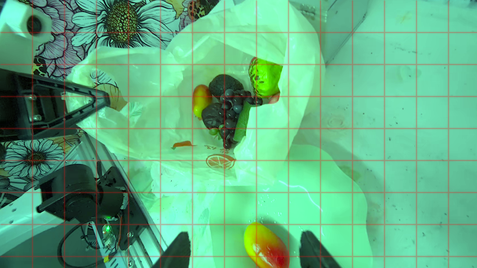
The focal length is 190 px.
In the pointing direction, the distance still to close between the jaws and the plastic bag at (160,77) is 0.230 metres.
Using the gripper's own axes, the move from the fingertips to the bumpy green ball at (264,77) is 0.040 metres to the right, 0.021 metres up and 0.274 metres forward.
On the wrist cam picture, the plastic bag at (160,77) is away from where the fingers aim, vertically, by 0.030 metres up.
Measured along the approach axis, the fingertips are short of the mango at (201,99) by 0.361 metres.
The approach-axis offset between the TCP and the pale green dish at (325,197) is 0.160 metres.
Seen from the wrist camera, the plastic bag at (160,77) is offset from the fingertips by 0.123 metres to the left.
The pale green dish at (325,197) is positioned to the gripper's right.
